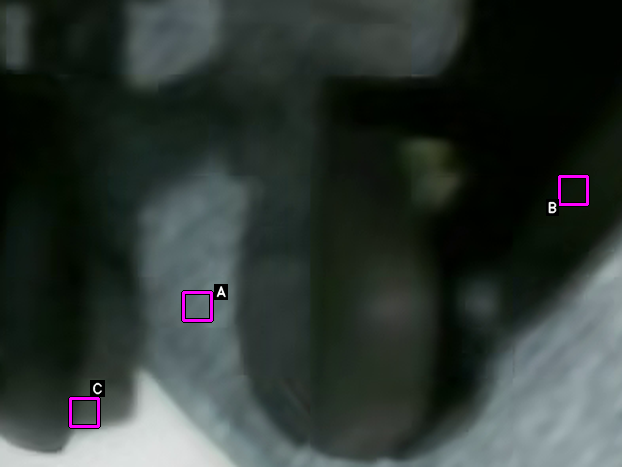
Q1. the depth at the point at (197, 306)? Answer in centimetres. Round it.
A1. 12

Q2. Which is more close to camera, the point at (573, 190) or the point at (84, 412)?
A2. point at (573, 190)

